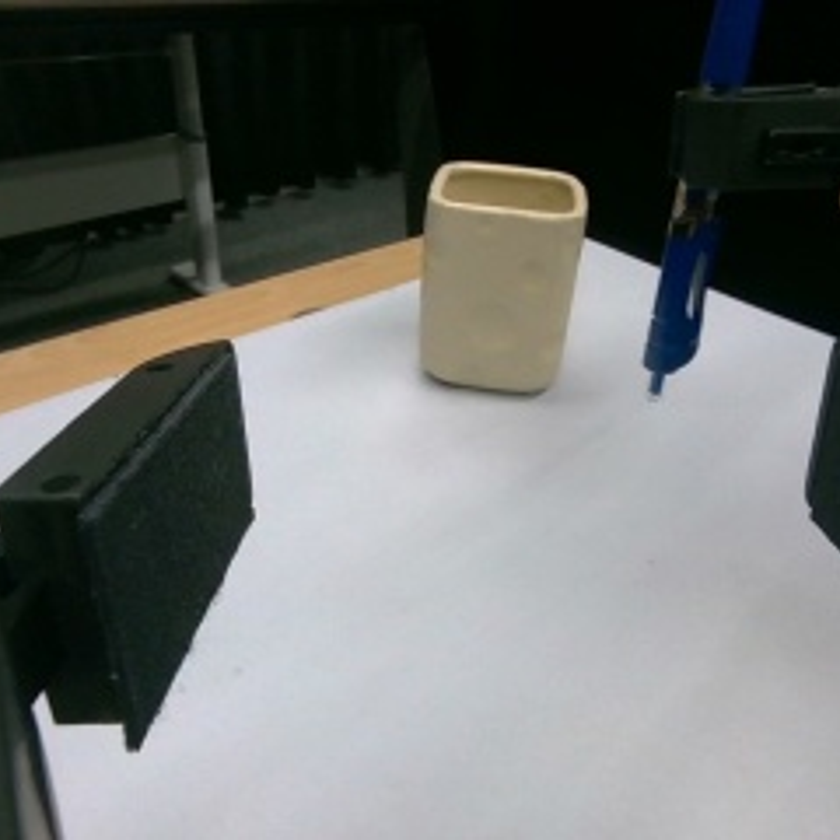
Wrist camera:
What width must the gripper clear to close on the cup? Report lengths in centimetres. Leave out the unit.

7.6

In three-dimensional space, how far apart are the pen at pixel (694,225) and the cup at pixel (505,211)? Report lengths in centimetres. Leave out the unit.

16.5

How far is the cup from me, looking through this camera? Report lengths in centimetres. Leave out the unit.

37.0

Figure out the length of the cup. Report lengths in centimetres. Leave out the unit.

12.4

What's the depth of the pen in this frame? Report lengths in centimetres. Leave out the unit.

21.9

